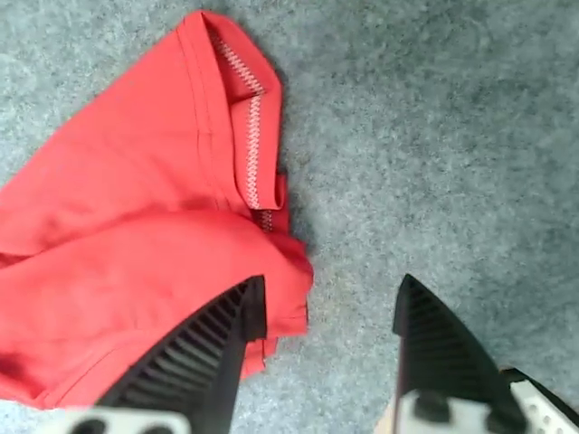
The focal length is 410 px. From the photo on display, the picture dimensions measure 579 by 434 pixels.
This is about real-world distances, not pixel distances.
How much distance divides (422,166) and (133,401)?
180mm

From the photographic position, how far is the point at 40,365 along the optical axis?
0.260 metres

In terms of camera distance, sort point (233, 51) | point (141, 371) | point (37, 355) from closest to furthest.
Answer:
1. point (141, 371)
2. point (233, 51)
3. point (37, 355)

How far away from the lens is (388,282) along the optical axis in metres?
0.234

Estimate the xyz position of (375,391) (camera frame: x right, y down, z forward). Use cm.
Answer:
(5.4, 10.6, 25.0)

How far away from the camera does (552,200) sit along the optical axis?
214 millimetres

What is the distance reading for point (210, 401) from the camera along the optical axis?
3.22 inches

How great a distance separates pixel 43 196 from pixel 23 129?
0.042 meters

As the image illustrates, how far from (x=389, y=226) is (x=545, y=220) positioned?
0.264 ft

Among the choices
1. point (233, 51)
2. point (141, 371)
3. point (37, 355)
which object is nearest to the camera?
point (141, 371)

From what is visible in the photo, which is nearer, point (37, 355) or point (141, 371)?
point (141, 371)

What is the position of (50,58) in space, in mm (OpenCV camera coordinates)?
(-127, -85, 218)

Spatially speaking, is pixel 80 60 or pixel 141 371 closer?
pixel 141 371

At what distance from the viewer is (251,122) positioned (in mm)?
200

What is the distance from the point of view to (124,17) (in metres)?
0.209

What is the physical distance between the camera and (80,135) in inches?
8.47

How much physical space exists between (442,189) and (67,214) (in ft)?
0.660

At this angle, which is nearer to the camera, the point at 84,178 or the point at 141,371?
the point at 141,371

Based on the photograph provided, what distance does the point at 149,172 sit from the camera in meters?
0.214

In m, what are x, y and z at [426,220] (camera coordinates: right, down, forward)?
(0.075, 0.001, 0.223)

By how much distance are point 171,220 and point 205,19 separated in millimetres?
96

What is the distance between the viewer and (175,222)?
20.4 cm

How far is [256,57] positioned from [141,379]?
6.38 inches
